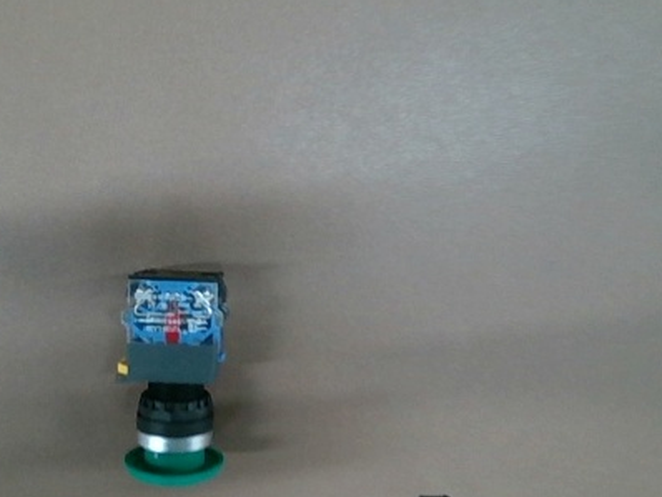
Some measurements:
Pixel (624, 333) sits 266 millimeters from the camera.
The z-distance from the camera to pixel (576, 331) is 264 millimeters.
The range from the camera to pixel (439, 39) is 248 millimeters.
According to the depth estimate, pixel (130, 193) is 246 millimeters from the camera.
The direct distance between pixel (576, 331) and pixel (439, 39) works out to 126 millimeters.
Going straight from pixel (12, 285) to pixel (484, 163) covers 192 millimeters.
